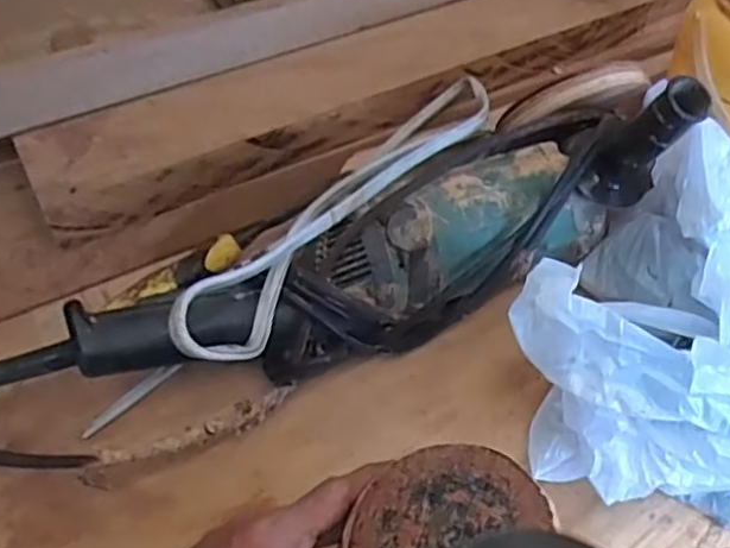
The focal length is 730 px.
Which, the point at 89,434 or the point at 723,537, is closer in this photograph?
the point at 723,537

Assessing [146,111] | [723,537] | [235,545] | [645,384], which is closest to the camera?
[235,545]

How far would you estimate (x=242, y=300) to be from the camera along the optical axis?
0.52 metres

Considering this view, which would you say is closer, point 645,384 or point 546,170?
point 645,384

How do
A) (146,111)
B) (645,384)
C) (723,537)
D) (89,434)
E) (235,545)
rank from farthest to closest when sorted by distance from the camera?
(146,111), (89,434), (723,537), (645,384), (235,545)

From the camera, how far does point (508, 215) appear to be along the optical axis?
0.54 meters

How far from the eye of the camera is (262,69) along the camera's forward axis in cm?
65.9

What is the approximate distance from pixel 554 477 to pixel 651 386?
107mm

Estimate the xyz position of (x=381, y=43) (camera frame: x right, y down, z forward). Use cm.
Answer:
(1.7, -21.8, 68.9)

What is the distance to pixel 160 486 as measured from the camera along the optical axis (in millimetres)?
517

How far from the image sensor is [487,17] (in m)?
0.72

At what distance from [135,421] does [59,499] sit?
0.07 meters

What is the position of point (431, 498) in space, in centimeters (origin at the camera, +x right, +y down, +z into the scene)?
(3.7, 11.8, 39.5)

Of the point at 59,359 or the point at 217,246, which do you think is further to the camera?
the point at 217,246

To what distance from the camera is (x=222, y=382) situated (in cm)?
57.7

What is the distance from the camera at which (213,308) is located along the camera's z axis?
0.50 metres

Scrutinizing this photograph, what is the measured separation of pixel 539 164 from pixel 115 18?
454 mm

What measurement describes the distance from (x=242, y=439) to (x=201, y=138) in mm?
242

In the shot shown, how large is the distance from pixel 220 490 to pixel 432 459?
0.593 ft

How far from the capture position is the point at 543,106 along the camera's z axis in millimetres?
580

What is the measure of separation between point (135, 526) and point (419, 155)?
32.0 cm

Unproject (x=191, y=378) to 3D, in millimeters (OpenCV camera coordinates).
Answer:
(-125, 76, 575)

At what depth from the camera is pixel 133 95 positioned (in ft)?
2.17
